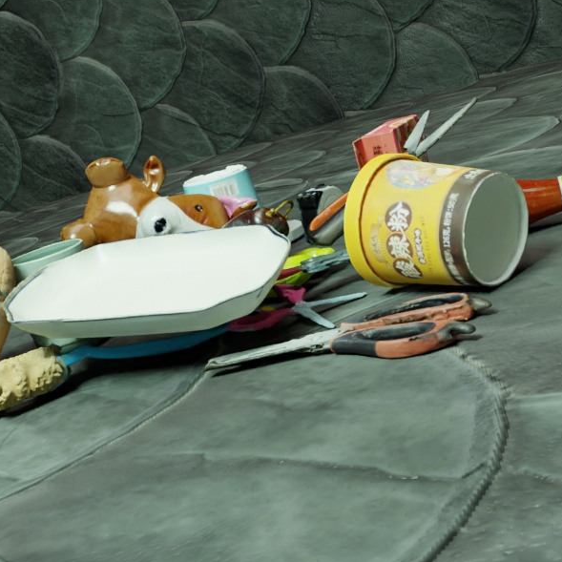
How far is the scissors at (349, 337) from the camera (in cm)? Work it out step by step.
Opposite edges: (208, 370), (467, 294)
Actual span across the view ≈ 20.3 cm
Apparent span = √((467 - 208)² + (370 - 294)²) = 270 px
Focal length ≈ 880 px
Distance from the camera = focal length · actual span / apparent span = 880 · 20.3 / 270 = 66.2 cm
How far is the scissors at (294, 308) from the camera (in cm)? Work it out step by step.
Opposite edges: (228, 328), (365, 293)
Actual span across the view ≈ 12.6 cm
Apparent span = √((365 - 228)² + (328 - 293)²) = 141 px
Distance from the camera = focal length · actual span / apparent span = 880 · 12.6 / 141 = 78.6 cm
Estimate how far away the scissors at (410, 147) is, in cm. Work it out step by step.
Opposite edges: (312, 239), (476, 99)
Actual span across the view ≈ 21.9 cm
Apparent span = √((476 - 312)² + (239 - 99)²) = 216 px
Distance from the camera = focal length · actual span / apparent span = 880 · 21.9 / 216 = 89.2 cm
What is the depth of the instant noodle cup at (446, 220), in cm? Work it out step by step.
Opposite edges: (343, 220), (528, 220)
Actual span across the view ≈ 15.6 cm
Apparent span = 528 - 343 = 185 px
Distance from the camera = focal length · actual span / apparent span = 880 · 15.6 / 185 = 74.2 cm
